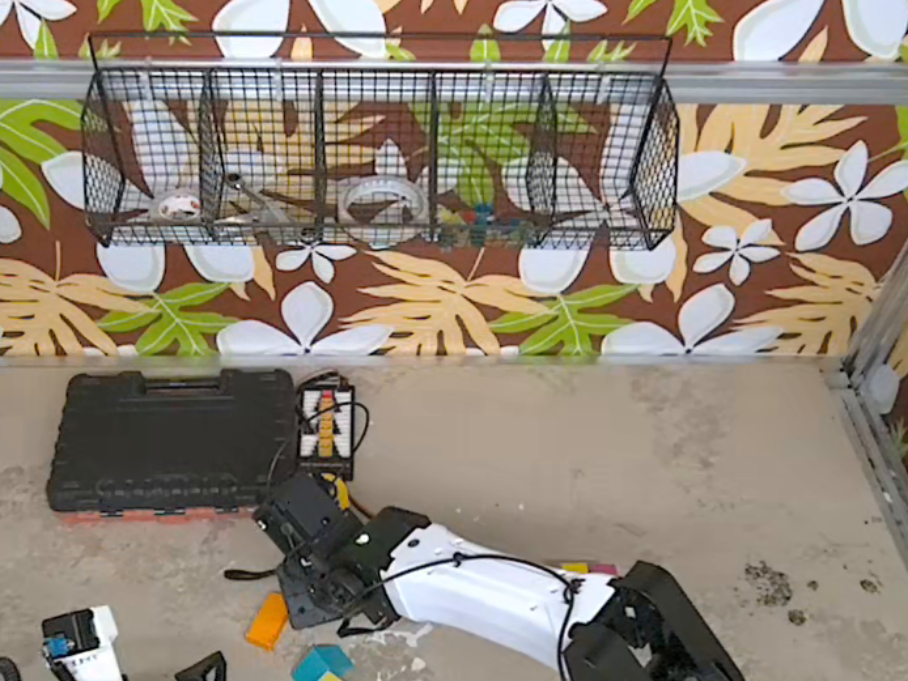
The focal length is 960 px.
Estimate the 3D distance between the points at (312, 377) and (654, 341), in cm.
44.8
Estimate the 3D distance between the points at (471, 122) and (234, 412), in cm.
41.7
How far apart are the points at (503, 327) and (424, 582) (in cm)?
61.3
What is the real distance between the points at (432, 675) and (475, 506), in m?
0.21
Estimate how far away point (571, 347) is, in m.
1.26
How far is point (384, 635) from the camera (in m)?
0.99
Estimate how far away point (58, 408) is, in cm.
110.9
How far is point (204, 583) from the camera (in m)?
1.02
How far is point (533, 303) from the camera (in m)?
1.20
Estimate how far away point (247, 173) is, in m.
1.01
